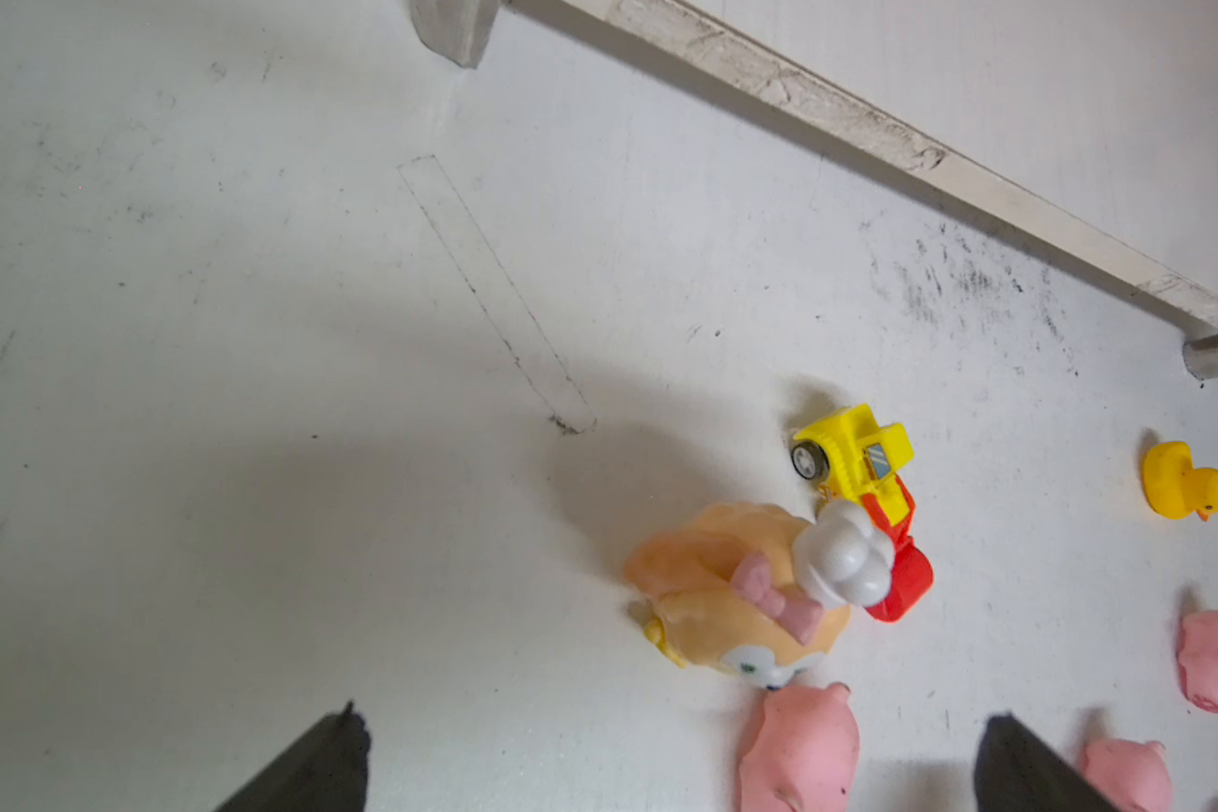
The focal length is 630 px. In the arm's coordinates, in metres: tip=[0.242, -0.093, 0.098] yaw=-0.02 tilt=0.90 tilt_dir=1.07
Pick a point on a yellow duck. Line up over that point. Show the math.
Yellow duck: pixel (1185, 491)
Spot straight below the gripper: (506, 685)
Offset right in the image ≈ 0.343 m
Offset up in the image ≈ 0.069 m
Image right, in the arm's axes = (cos(yaw), sin(yaw)) = (cos(-0.02), sin(-0.02)) = (1.000, -0.020)
Image up, in the arm's axes = (-sin(yaw), cos(yaw)) = (0.020, 1.000)
Move = offset right × image right + offset up × image up = 0.343 × (1.000, -0.020) + 0.069 × (0.020, 1.000) = (0.344, 0.062) m
Target = tip + move = (0.242, -0.093) + (0.344, 0.062) = (0.586, -0.031) m
Length of the move = √(0.344² + 0.062²) = 0.350 m
Lined up before moving (within 0.02 m)? 0.350 ≥ 0.02, so no
